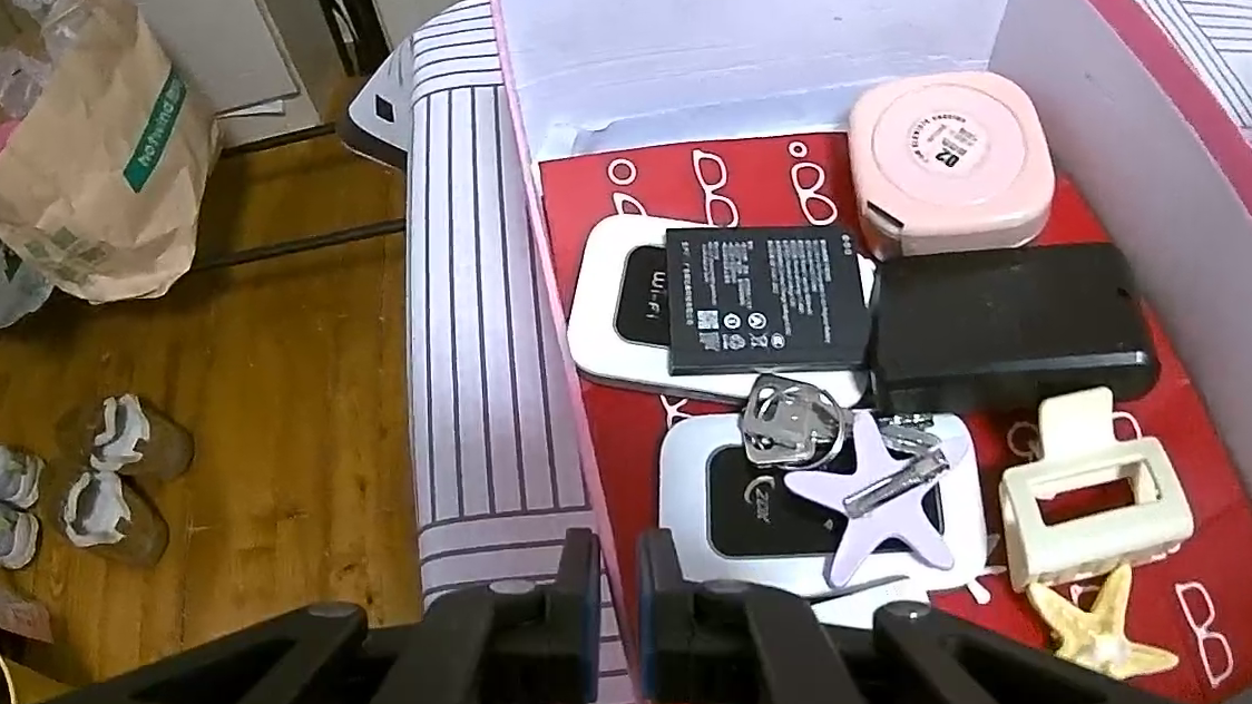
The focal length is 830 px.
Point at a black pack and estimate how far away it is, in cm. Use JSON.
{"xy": [1009, 331], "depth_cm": 23.1}
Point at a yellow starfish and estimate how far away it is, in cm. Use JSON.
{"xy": [1104, 632], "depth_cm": 20.0}
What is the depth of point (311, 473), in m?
1.010
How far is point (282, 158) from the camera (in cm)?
127.8
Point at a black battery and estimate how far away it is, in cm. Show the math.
Position in the image: (764, 303)
Endpoints: (667, 303), (866, 297)
Apparent size = √((866 − 667)² + (303 − 297)²) = 199 px
Physical size ≈ 6.4 cm
Distance from the camera = focal length × physical size ÷ apparent size = 830 × 6.4 ÷ 199 = 26.7 cm
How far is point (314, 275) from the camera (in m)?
1.160
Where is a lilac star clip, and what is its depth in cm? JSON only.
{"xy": [881, 498], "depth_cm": 21.7}
